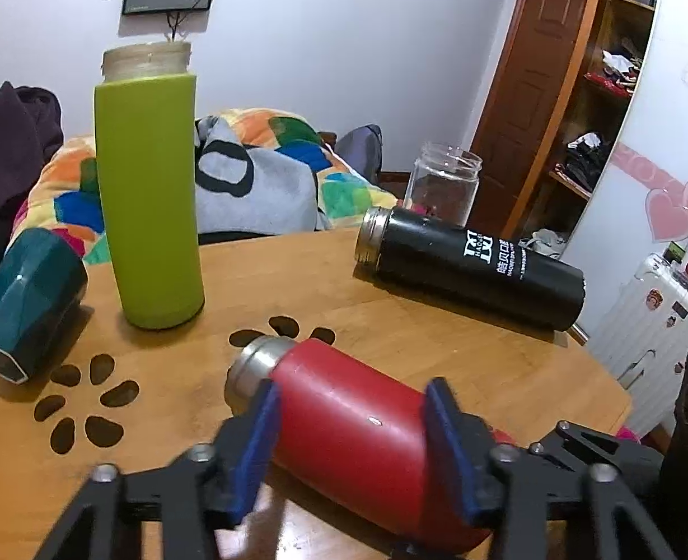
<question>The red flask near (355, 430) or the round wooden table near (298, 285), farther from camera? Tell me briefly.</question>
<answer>The round wooden table is the more distant one.</answer>
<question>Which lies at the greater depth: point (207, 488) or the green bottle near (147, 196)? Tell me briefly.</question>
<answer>The green bottle near (147, 196) is further.</answer>
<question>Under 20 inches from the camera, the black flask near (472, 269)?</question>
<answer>Yes.</answer>
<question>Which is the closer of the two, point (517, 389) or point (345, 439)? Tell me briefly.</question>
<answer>The nearer one is point (345, 439).</answer>
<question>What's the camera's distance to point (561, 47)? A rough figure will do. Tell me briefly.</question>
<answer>I'd say 58 inches.</answer>
